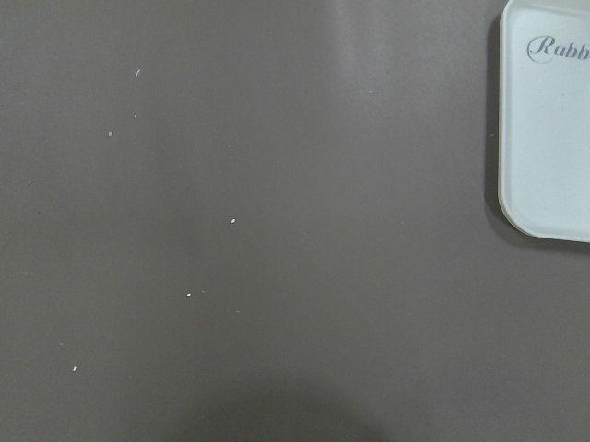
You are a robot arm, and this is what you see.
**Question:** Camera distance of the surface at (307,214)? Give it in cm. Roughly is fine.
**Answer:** It's about 33 centimeters away.

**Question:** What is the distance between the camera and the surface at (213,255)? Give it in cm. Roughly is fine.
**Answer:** The depth is 32 centimeters.

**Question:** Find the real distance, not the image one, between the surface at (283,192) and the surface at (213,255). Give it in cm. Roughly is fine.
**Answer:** approx 7 centimeters

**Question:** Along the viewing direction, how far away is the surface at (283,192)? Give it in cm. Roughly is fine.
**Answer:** Depth: 33 centimeters.

